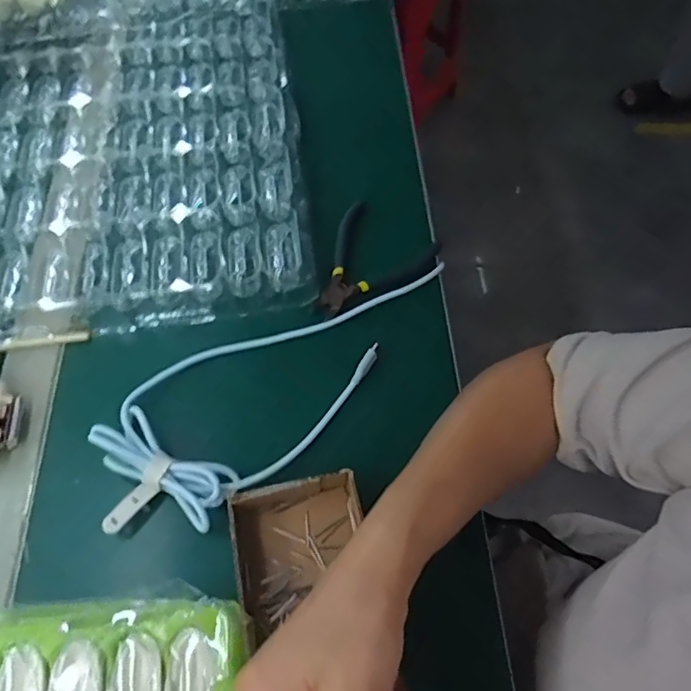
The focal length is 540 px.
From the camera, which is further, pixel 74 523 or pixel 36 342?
pixel 36 342

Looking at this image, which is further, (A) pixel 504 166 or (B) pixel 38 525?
(A) pixel 504 166

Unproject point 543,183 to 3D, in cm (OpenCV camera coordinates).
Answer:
(57.6, -47.3, 156.5)

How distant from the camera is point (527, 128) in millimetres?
1559

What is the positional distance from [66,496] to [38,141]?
0.34m

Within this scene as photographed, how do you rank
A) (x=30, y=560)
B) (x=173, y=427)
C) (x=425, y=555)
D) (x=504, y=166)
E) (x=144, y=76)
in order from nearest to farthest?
(x=425, y=555), (x=30, y=560), (x=173, y=427), (x=144, y=76), (x=504, y=166)

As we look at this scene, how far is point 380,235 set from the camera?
1.587 feet

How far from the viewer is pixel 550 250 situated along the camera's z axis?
1.62 metres

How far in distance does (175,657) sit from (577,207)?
5.239 ft

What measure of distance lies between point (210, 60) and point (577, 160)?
137.1 centimetres

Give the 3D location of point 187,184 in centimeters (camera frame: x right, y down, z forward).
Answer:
(-14.3, -14.6, 48.7)

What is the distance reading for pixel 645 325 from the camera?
1.57m

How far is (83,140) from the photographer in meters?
0.51

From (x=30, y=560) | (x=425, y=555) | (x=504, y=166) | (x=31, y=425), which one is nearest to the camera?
(x=425, y=555)

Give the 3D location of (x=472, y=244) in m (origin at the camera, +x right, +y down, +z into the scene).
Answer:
(0.401, -0.320, 1.702)

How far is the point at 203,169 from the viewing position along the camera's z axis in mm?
496

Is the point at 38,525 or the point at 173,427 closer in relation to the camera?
the point at 38,525

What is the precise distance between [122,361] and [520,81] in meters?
1.40

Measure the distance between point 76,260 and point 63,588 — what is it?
248mm

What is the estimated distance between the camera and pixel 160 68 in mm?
560

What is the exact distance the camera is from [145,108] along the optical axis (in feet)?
1.72

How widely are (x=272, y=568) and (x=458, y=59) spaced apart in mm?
1448

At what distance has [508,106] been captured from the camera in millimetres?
1514
